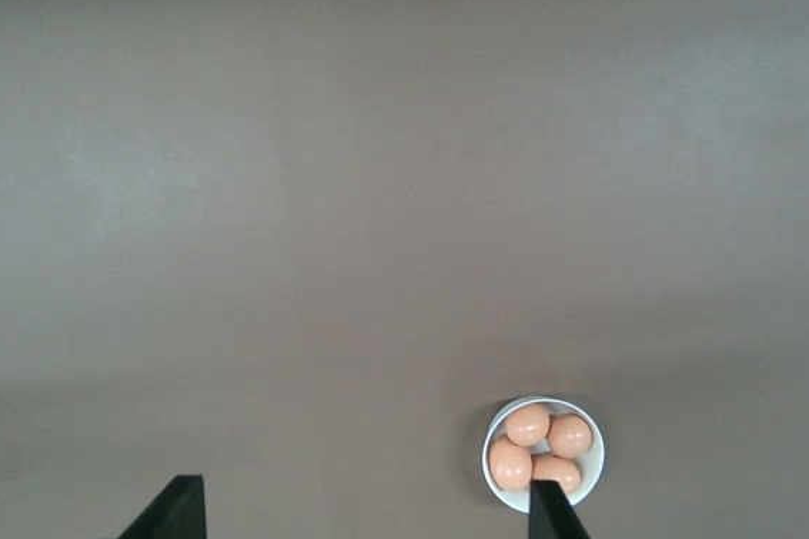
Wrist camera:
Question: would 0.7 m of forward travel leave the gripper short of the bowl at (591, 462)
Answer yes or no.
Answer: No.

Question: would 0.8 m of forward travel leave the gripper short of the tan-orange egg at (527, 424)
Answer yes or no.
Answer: No.

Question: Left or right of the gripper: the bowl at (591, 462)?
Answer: From what I can see, right.

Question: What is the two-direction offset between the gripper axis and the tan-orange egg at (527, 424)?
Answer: It's 12.8 cm to the right and 11.0 cm down in the gripper's frame.

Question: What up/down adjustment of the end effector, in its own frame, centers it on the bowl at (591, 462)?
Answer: The up/down offset of the bowl at (591, 462) from the tool axis, in the gripper frame, is 15.6 cm down.

